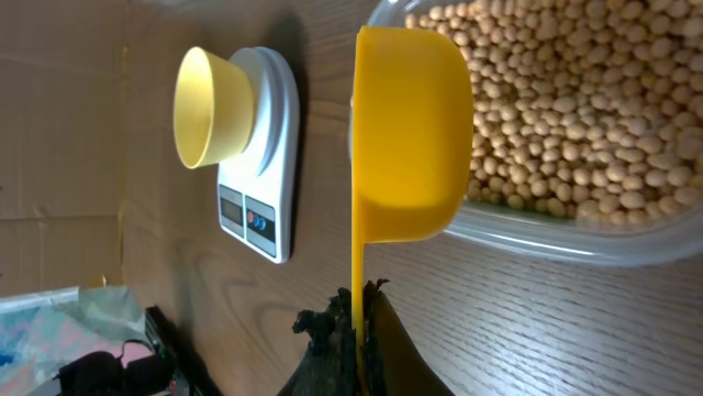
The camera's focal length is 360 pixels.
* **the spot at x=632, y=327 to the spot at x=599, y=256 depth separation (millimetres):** 52
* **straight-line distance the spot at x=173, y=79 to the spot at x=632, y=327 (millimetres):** 739
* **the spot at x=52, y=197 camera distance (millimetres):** 924
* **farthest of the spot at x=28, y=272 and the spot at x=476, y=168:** spot at x=28, y=272
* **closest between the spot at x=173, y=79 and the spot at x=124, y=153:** spot at x=173, y=79
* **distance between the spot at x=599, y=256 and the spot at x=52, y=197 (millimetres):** 1179
